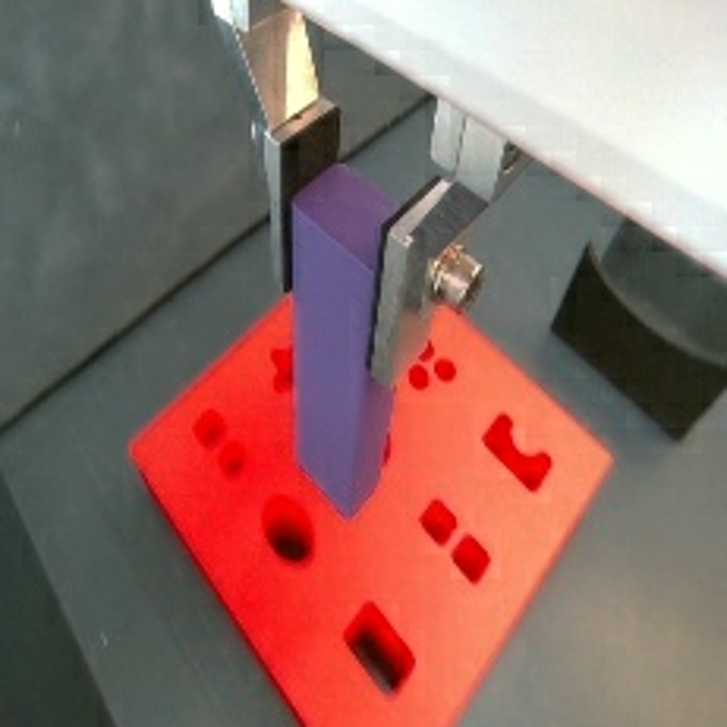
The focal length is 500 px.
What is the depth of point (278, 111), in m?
0.131
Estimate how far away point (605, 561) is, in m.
0.341
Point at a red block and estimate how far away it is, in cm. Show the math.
Pixel: (379, 627)
Edges: (249, 639), (518, 370)
Apparent size = √((518 - 249)² + (639 - 370)²) = 380 px
Physical size ≈ 22.7 cm
Distance = focal length × physical size / apparent size = 500 × 22.7 / 380 = 29.9 cm
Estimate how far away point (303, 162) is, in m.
0.137
